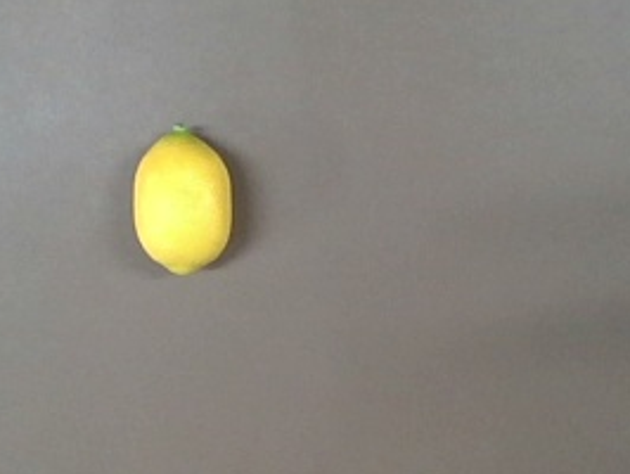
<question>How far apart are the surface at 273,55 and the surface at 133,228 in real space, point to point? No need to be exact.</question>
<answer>The vector from the surface at 273,55 to the surface at 133,228 has a length of 15 cm.</answer>
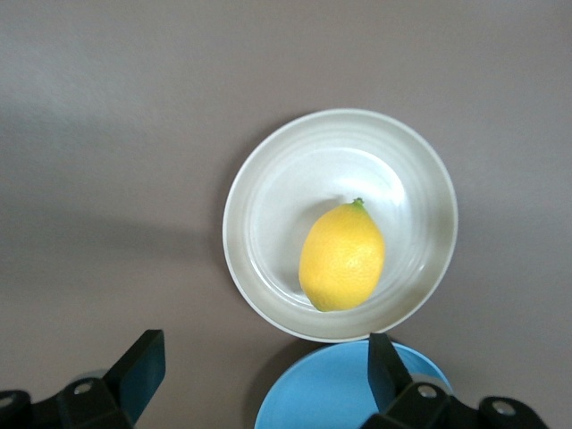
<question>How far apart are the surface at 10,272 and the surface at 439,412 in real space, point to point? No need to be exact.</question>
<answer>The vector from the surface at 10,272 to the surface at 439,412 has a length of 34 cm.</answer>
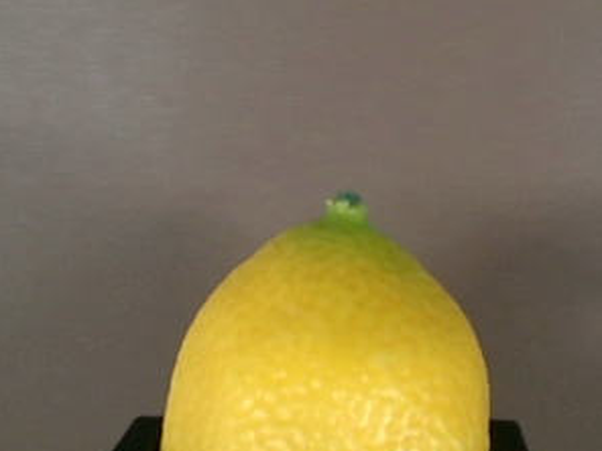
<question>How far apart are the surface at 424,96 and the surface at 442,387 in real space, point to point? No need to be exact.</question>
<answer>The vector from the surface at 424,96 to the surface at 442,387 has a length of 14 cm.</answer>
